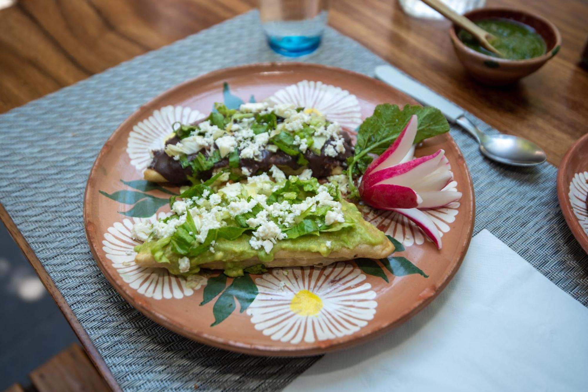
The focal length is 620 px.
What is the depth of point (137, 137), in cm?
49.6
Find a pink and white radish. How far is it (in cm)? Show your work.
Pixel: (409, 182)
Opposite edges: (385, 150), (439, 247)
Span in pixels = sqrt((439 - 385)^2 + (247 - 150)^2) = 111 px
Real span: about 7.8 cm
Depth = focal length * real span / span in pixels = 620 * 7.8 / 111 = 43.6 cm
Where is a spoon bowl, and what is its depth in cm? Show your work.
Pixel: (511, 150)
Opposite edges: (479, 142), (546, 158)
Span in pixels = sqrt((546 - 479)^2 + (158 - 142)^2) = 69 px
Real span: about 5.6 cm
Depth = focal length * real span / span in pixels = 620 * 5.6 / 69 = 50.3 cm
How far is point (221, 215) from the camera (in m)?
0.421
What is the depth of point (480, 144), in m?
0.520
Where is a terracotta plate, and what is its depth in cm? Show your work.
Pixel: (275, 292)
Opposite edges: (87, 189), (454, 268)
Span in pixels = sqrt((454 - 87)^2 + (268 - 189)^2) = 375 px
Real span: about 25.3 cm
Depth = focal length * real span / span in pixels = 620 * 25.3 / 375 = 41.8 cm
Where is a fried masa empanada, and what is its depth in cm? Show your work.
Pixel: (260, 228)
Opposite edges: (134, 235), (378, 229)
Span in pixels = sqrt((378 - 134)^2 + (235 - 229)^2) = 244 px
Real span: about 16.3 cm
Depth = focal length * real span / span in pixels = 620 * 16.3 / 244 = 41.4 cm
